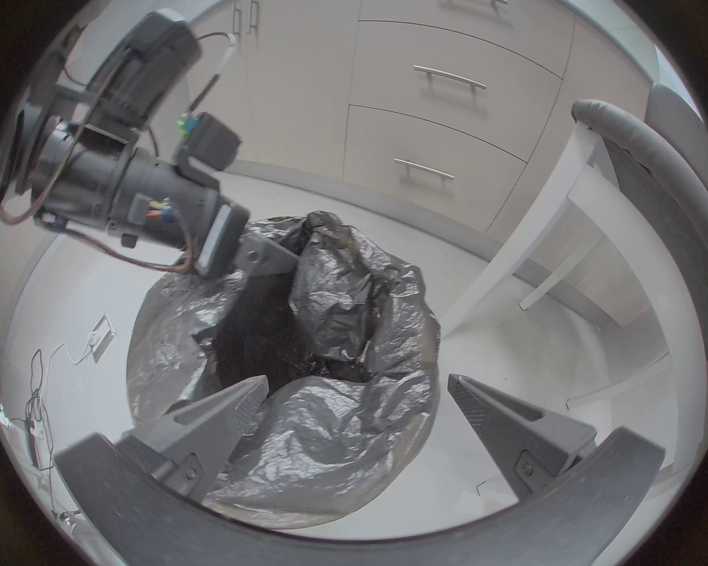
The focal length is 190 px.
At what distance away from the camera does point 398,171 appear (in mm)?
461

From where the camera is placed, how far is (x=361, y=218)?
621mm

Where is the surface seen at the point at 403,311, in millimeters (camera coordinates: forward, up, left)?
(132, -20, -35)

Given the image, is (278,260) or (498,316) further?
(498,316)

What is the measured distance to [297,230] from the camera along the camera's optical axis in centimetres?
16.9

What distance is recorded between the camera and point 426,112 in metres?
0.32

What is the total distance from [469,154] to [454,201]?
12.7 cm

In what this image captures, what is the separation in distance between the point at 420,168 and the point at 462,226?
0.22 meters

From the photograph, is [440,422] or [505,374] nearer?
[440,422]

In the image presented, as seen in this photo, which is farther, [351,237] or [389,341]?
[351,237]

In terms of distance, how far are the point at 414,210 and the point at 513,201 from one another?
29.2 centimetres

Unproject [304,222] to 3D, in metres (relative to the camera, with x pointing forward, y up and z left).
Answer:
(0.170, 0.056, 0.047)

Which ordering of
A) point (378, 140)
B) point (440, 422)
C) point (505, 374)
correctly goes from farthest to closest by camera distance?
point (378, 140) > point (505, 374) > point (440, 422)

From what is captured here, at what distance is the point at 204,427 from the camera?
3.9cm

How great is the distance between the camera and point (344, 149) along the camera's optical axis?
18.63 inches

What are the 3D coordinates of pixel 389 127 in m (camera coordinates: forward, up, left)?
(0.385, 0.383, -0.087)

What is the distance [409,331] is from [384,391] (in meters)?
0.04

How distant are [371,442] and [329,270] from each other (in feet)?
0.42

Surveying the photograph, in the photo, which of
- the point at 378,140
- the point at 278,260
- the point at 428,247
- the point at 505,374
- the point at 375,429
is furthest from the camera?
the point at 428,247

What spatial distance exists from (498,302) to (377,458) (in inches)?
22.29

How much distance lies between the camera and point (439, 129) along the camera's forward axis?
13.45 inches

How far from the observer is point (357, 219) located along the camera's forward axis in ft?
2.02

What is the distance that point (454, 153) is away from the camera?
1.201 ft
